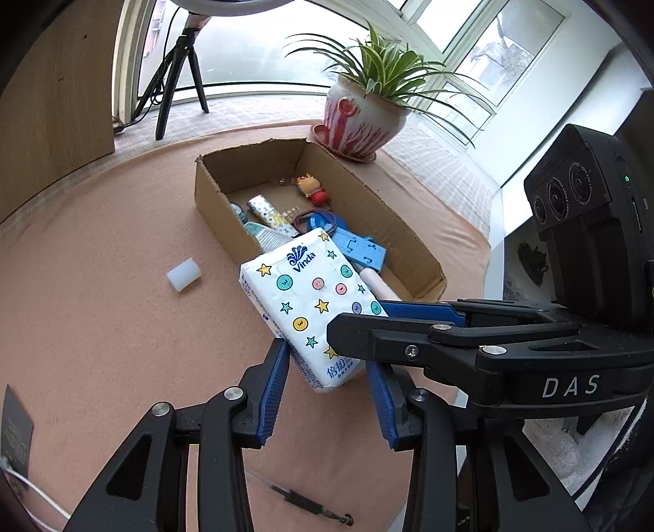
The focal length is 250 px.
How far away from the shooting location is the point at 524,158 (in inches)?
42.02

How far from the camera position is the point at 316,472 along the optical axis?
163 millimetres

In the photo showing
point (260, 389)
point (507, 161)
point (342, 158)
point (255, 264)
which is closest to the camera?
point (260, 389)

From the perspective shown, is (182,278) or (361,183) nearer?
(182,278)

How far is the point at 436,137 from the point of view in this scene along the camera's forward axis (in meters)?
1.08

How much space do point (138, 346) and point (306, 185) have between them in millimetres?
269

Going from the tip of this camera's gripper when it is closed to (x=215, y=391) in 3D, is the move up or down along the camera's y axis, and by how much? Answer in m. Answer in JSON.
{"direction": "down", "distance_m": 0.055}

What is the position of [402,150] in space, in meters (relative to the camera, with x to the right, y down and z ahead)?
(0.219, -0.374, 0.648)

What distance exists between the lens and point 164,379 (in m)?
0.16

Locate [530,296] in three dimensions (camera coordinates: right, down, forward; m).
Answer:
(1.018, 0.092, 0.960)

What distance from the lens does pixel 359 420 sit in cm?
20.3

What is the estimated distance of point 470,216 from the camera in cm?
59.6

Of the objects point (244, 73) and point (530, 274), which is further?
point (530, 274)

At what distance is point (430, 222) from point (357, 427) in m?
0.39

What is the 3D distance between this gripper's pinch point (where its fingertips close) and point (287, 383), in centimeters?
9.4

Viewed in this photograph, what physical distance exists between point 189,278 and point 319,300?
0.482ft

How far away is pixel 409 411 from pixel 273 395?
0.153 ft

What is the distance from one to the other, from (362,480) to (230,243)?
25.2 centimetres

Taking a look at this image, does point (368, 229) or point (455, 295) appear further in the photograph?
point (455, 295)

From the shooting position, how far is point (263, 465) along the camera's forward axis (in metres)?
0.15

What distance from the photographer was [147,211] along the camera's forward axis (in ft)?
0.73

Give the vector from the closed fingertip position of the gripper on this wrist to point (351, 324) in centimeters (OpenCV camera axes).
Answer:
(0.9, -1.7, -3.4)

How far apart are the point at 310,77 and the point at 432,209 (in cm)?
59.8

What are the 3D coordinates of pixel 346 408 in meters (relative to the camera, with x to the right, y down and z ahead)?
(0.017, 0.117, 0.206)

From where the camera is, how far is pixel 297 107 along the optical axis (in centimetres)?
54.7

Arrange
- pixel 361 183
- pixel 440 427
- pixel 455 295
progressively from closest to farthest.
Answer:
1. pixel 440 427
2. pixel 361 183
3. pixel 455 295

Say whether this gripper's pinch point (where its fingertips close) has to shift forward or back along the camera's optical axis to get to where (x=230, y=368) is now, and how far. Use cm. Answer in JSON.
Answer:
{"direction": "forward", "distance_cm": 5.6}
